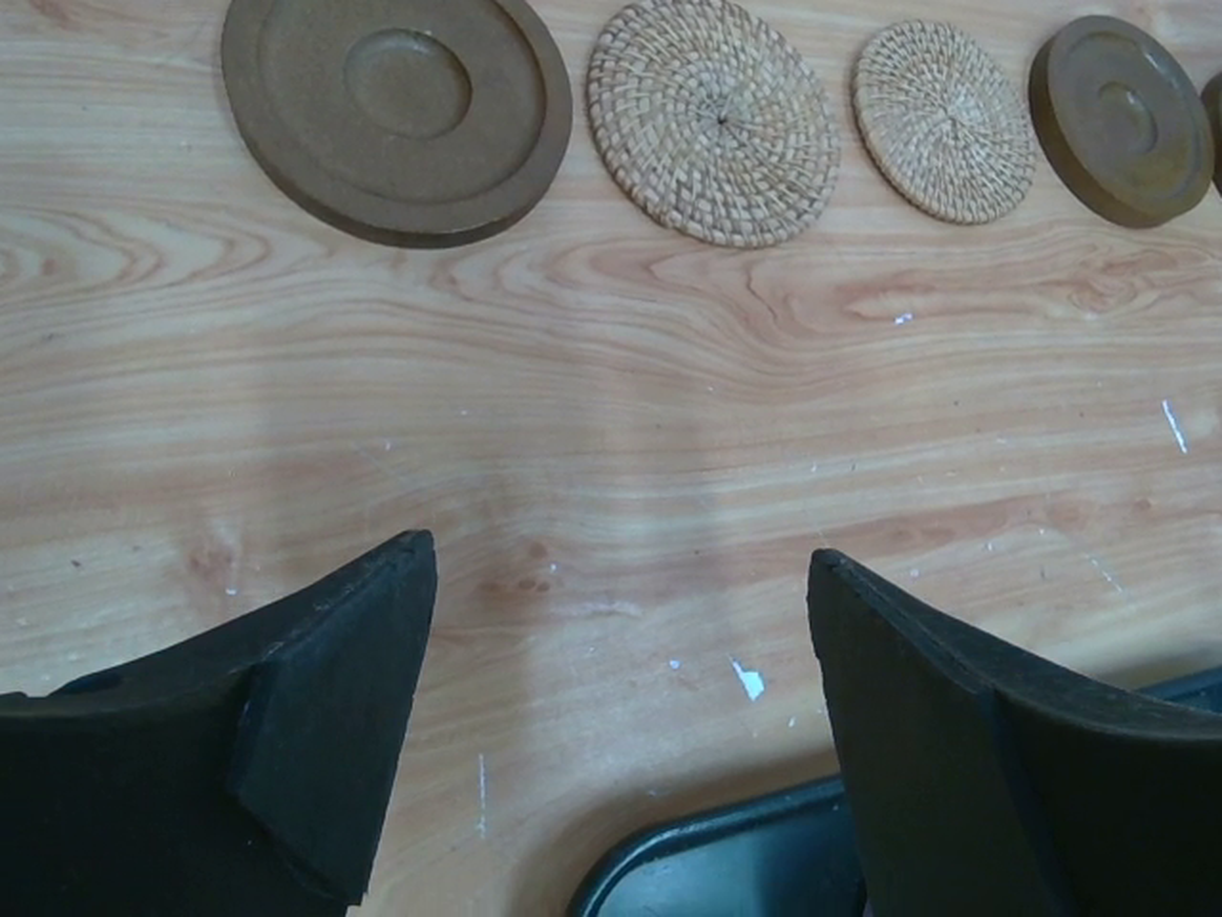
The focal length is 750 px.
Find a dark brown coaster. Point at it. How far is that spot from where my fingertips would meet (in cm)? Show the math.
Where the fingertips would meet: at (618, 558), depth ≈ 14.9 cm
Dark brown coaster: at (409, 119), depth ≈ 24.3 cm
Ahead = object depth - fingertip depth = 24.3 - 14.9 = 9.4 cm
Right of the fingertips ≈ -6.9 cm
Down from the fingertips ≈ -13.2 cm
Distance = √(ahead² + right² + down²) = √(9.4² + (-6.9)² + (-13.2)²) = 17.6 cm
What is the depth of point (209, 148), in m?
0.225
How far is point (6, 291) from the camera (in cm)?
20.1
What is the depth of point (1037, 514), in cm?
30.8
